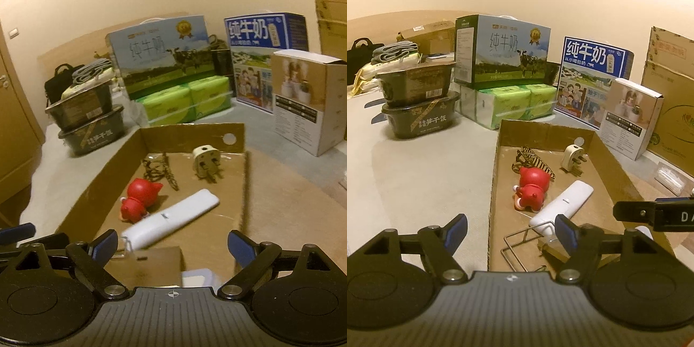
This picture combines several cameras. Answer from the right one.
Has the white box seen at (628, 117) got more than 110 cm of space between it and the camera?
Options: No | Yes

No

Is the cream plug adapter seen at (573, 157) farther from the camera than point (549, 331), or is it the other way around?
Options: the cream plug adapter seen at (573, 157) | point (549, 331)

the cream plug adapter seen at (573, 157)

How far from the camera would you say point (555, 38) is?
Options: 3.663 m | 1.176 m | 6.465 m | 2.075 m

1.176 m

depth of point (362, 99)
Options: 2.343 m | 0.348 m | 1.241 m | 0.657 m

0.657 m

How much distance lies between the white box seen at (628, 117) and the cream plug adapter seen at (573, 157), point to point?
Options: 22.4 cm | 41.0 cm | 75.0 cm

22.4 cm

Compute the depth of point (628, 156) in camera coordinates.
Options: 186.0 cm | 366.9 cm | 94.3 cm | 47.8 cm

47.8 cm

